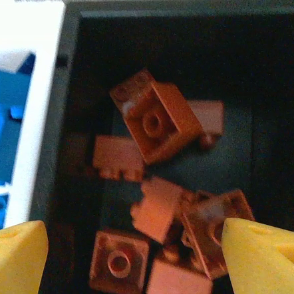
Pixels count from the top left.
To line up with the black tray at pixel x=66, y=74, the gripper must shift left.
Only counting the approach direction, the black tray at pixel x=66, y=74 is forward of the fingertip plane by 55 mm.
